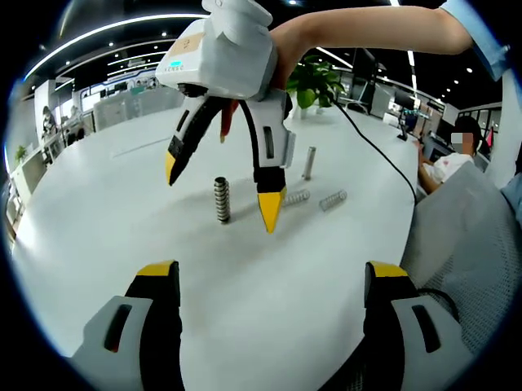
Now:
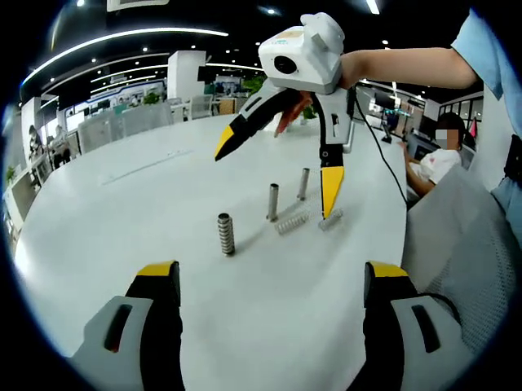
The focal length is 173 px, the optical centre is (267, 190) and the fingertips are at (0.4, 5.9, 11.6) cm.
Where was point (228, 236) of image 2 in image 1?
[224, 201]
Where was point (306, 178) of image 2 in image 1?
[311, 158]
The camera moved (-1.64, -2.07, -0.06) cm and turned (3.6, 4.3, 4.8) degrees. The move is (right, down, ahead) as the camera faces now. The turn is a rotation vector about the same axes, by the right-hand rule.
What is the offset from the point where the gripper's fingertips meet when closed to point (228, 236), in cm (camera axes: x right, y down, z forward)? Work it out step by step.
Same point in image 1: (224, 201)
Lens distortion: too large to triangulate
Depth: about 17.5 cm
Right of the camera: about -4.1 cm
Down from the camera: about 4.9 cm
Offset = (right, down, depth) - fingertips = (-4.1, 4.9, 17.5) - (0.4, 5.9, 11.6) = (-4.5, -1.0, 5.9) cm
Between the fingers? no
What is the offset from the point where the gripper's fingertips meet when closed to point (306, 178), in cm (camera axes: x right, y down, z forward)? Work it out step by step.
Same point in image 1: (311, 158)
Lens distortion: too large to triangulate
Depth: about 27.9 cm
Right of the camera = (x - centre x) * depth / focal length = (306 - 267) * 27.9 / 173 = 6.3 cm
Down from the camera = (y - centre y) * depth / focal length = (178 - 190) * 27.9 / 173 = -1.9 cm
Offset = (right, down, depth) - fingertips = (6.3, -1.9, 27.9) - (0.4, 5.9, 11.6) = (5.9, -7.8, 16.3) cm
Between the fingers? no
